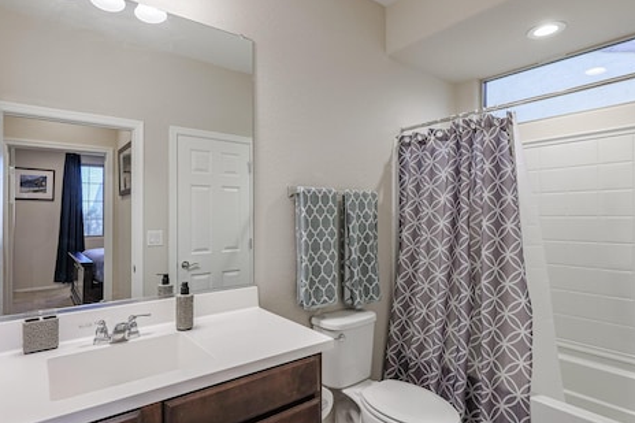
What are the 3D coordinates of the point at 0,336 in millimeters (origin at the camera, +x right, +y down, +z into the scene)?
(-976, 383, 1043)

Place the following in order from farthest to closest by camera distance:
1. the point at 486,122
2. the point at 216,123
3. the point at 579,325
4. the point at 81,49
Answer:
the point at 579,325
the point at 486,122
the point at 216,123
the point at 81,49

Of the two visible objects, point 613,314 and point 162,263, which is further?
point 613,314

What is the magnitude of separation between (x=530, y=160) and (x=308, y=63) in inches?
63.7

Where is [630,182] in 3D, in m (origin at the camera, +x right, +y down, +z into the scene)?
(1.69, -0.16, 2.13)

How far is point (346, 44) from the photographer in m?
2.10

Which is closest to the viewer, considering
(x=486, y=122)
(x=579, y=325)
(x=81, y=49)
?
(x=81, y=49)

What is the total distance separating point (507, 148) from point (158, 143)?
1.61 m

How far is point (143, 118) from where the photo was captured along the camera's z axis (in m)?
1.40

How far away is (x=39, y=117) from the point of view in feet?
3.86

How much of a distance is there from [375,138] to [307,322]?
1.16 meters

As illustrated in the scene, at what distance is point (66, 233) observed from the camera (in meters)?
1.26

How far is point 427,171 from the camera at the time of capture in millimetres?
2159

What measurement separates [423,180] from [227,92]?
3.97 ft

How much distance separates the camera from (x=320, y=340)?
1.25m

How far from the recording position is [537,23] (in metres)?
2.00

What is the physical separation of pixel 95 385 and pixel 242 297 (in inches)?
25.9

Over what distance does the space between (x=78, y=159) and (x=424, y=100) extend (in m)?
2.16

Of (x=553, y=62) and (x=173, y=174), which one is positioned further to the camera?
(x=553, y=62)

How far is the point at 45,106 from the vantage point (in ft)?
3.88

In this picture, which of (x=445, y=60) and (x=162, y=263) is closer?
(x=162, y=263)

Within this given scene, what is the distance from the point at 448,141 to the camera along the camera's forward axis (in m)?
2.08

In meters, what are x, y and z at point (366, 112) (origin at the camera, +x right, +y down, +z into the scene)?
(0.28, -0.59, 2.20)
